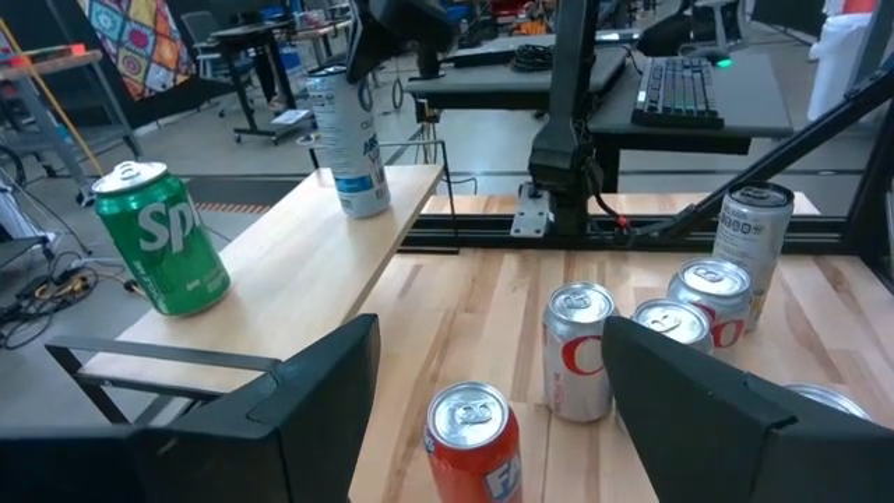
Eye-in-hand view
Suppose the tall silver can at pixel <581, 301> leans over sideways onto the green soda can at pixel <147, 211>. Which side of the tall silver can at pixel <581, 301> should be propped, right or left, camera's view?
left
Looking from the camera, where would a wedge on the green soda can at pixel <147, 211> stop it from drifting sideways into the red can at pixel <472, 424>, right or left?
right
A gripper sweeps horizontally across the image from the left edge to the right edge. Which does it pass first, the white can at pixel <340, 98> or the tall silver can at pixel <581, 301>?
the white can
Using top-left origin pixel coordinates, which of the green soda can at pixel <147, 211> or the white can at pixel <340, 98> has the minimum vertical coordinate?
the white can
